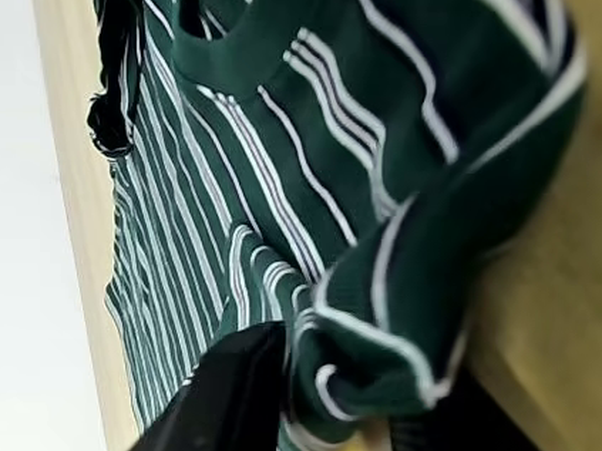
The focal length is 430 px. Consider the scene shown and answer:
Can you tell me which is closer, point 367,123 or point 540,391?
point 540,391

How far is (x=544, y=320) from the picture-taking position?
6.6 centimetres

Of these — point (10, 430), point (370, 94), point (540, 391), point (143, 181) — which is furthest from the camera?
point (10, 430)

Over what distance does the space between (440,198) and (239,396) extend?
1.87 inches

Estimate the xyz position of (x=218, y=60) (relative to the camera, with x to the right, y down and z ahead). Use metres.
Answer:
(-0.025, -0.049, 0.142)

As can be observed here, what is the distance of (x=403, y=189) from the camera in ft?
0.286

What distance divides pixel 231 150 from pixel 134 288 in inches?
8.25

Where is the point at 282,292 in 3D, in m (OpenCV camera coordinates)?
(-0.005, 0.019, 0.119)

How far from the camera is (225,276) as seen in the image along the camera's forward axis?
161 millimetres

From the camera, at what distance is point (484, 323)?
7.4cm

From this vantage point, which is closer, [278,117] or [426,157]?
[426,157]

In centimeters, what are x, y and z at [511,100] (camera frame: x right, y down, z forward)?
(3.4, -2.0, 7.1)

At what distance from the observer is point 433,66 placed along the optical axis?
0.083m

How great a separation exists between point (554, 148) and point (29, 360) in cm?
71.5

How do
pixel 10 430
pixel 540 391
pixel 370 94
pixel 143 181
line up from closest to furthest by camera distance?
pixel 540 391 < pixel 370 94 < pixel 143 181 < pixel 10 430

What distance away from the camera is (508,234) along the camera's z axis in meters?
0.072

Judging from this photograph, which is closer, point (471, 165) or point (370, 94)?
point (471, 165)

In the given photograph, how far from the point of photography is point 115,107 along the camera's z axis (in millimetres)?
271

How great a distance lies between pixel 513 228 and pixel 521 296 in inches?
0.46

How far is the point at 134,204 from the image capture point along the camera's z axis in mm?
283

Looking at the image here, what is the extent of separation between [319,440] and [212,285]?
0.319 feet

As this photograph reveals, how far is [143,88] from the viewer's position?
0.231m
